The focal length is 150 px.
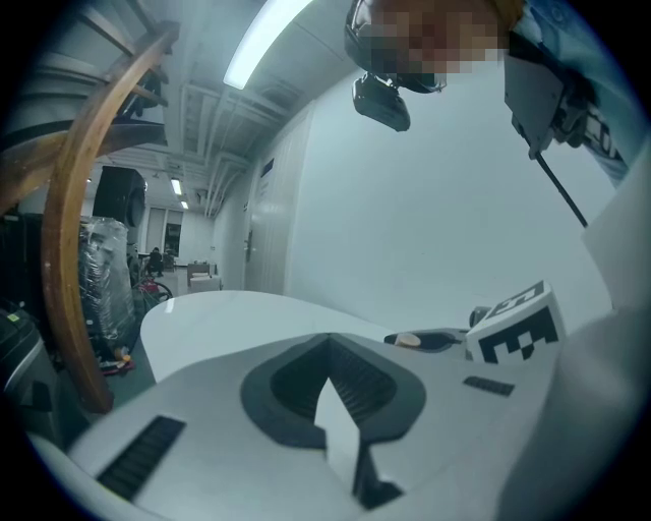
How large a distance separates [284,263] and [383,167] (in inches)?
27.59

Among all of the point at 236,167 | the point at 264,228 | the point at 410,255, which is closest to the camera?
the point at 410,255

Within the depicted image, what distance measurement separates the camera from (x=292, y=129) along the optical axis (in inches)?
35.98

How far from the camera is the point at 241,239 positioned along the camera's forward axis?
5.432 ft

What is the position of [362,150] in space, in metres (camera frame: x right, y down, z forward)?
(0.140, -0.410, 0.498)

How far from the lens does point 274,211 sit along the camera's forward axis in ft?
3.34

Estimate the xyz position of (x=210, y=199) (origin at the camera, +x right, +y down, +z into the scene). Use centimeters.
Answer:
(-237.0, -120.9, 260.0)

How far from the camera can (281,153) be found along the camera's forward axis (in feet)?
3.32

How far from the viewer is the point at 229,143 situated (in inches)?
57.49

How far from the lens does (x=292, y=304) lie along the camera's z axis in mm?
548

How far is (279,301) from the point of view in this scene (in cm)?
55.6

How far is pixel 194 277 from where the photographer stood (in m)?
2.44

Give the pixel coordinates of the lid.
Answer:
(407, 339)

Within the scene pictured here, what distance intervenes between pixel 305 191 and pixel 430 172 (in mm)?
574

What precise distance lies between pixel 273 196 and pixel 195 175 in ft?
8.22

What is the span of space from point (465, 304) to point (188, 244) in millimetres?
4119

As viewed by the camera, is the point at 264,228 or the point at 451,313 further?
the point at 264,228

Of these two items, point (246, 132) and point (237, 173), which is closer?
point (246, 132)
